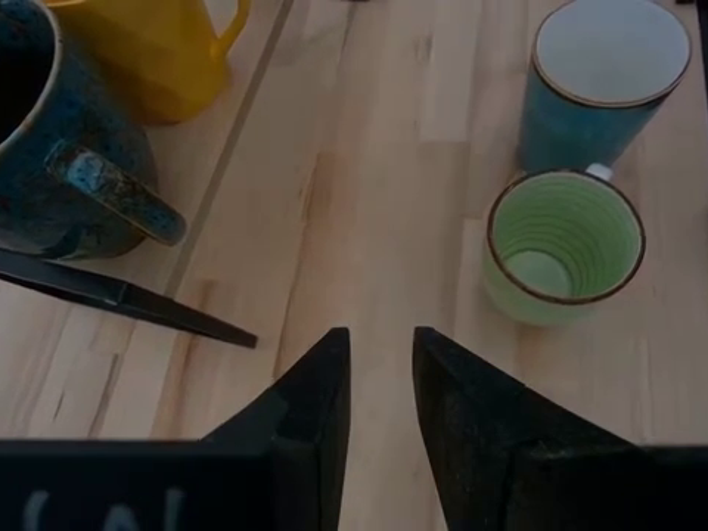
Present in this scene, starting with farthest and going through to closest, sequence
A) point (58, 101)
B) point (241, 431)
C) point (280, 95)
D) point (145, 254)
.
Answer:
point (280, 95)
point (145, 254)
point (58, 101)
point (241, 431)

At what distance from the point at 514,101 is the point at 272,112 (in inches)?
9.24

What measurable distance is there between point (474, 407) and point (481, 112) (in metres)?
0.426

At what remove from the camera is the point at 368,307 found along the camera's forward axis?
39.3 cm

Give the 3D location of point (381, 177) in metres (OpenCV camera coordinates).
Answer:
(0.024, -0.080, 0.437)

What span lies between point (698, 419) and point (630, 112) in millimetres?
216

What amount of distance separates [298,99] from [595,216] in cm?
30.5

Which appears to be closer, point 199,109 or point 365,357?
point 199,109

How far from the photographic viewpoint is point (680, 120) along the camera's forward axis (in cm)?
42.1

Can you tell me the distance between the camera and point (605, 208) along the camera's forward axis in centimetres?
30.1

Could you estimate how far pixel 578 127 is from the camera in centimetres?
32.9

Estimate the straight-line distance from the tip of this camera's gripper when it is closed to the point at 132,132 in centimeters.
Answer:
18.8

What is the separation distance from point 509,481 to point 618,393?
0.339m

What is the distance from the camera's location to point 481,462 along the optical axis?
69mm

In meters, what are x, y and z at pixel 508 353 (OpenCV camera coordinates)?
(0.117, 0.067, 0.366)

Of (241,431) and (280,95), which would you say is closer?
(241,431)

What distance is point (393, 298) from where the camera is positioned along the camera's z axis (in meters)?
0.393

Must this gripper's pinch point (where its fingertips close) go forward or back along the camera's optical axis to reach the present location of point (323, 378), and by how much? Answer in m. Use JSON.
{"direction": "back", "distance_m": 0.031}

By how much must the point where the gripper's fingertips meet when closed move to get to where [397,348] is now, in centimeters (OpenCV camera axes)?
(2.6, 4.6, 26.8)

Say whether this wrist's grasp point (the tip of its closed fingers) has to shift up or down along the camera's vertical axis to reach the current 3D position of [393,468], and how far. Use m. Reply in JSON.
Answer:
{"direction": "down", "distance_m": 0.127}

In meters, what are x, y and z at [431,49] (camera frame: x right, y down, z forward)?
(0.078, -0.219, 0.486)

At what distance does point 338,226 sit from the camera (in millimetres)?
424

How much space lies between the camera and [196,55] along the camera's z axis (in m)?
0.272

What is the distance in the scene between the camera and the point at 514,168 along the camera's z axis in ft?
1.391

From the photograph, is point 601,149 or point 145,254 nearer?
point 145,254

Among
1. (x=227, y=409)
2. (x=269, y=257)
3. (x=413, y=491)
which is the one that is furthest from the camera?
(x=269, y=257)

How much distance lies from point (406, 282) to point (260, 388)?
5.75 inches
